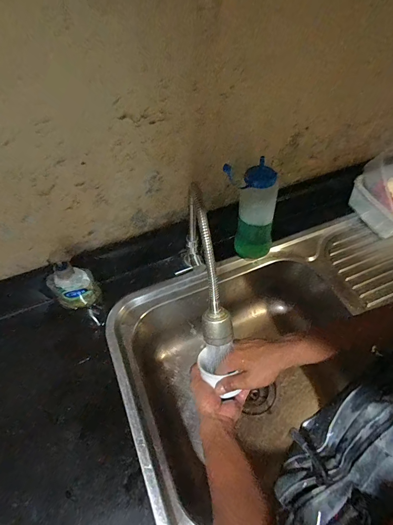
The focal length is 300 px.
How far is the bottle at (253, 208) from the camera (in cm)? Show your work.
Opposite edges: (249, 167), (262, 257)
Physical size ≈ 19.9 cm
Size in pixels = √((262 − 249)² + (257 − 167)²) = 91 px
Distance from the camera = focal length × physical size ÷ size in pixels = 300 × 19.9 ÷ 91 = 65.6 cm
